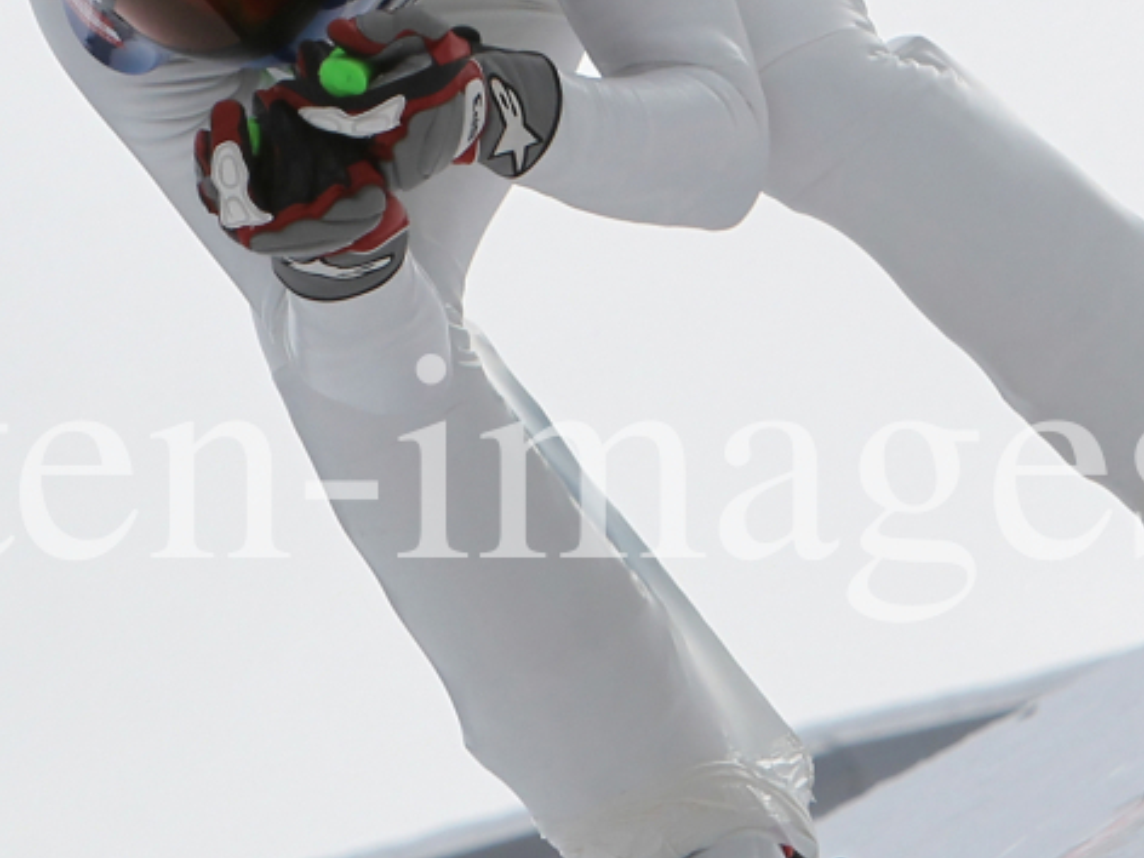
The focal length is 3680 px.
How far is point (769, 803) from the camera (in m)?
2.519
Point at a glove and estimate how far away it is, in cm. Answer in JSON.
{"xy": [430, 98], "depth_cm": 203.4}
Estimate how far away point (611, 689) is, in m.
2.427
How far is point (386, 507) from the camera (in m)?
2.374
